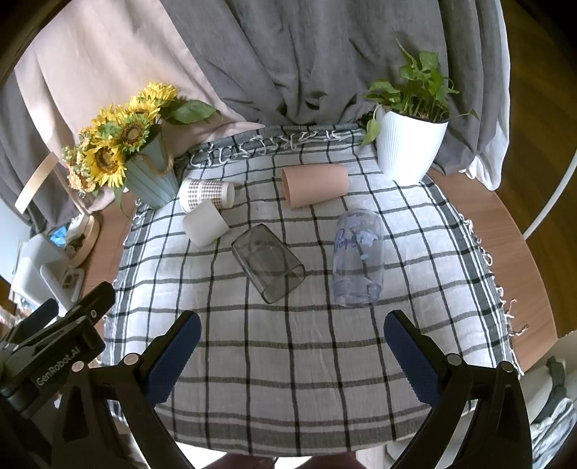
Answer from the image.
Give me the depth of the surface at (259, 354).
26.7 cm
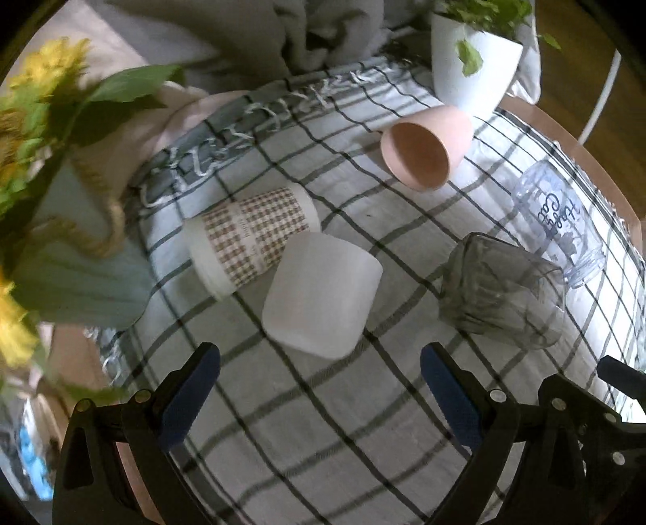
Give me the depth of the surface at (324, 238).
14.1 cm
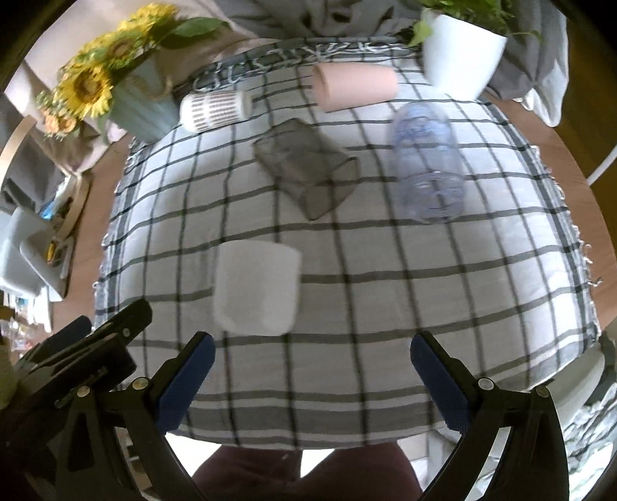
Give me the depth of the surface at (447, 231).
20.8 cm
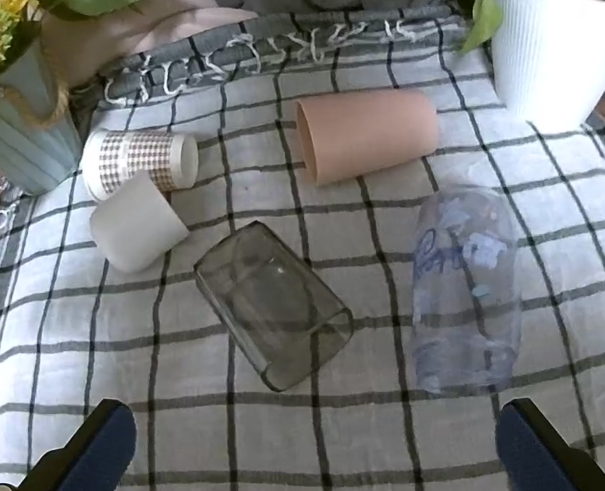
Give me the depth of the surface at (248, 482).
24.6 cm
